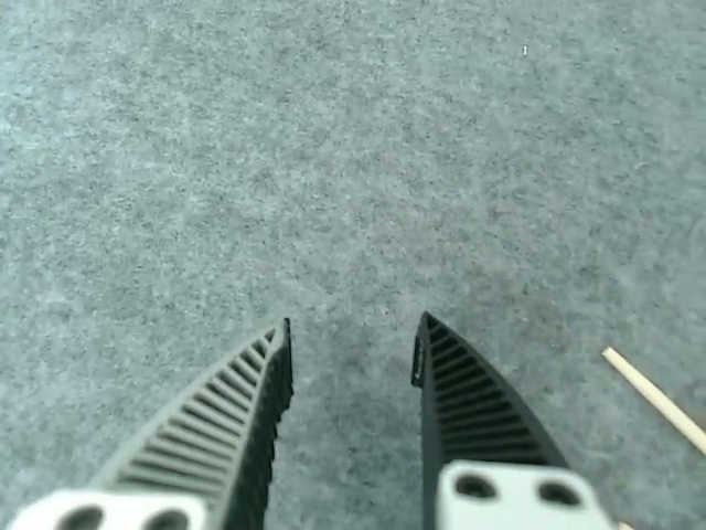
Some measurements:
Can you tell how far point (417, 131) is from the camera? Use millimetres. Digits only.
223
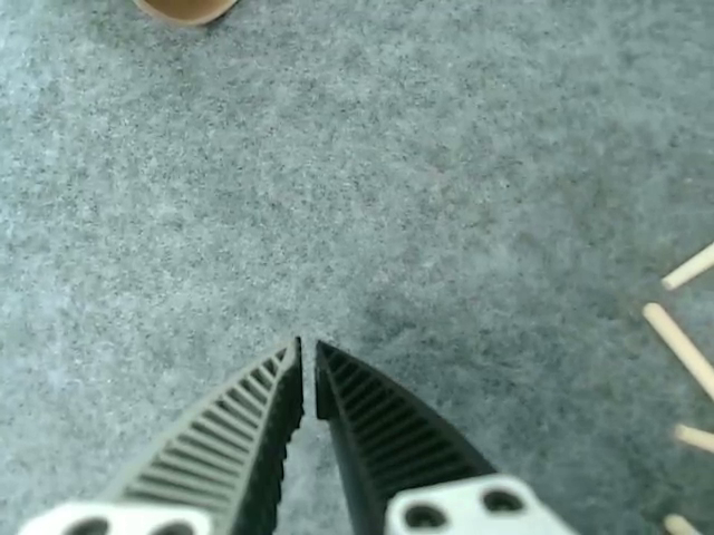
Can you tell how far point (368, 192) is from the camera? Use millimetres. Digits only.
177
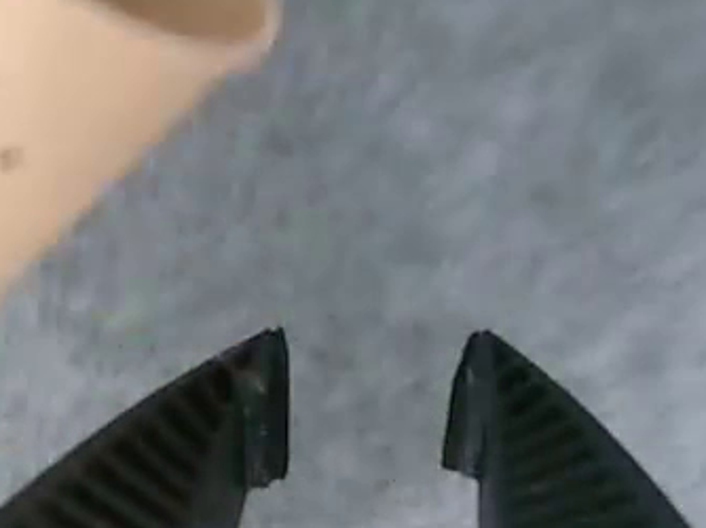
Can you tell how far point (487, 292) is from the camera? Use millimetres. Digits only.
217
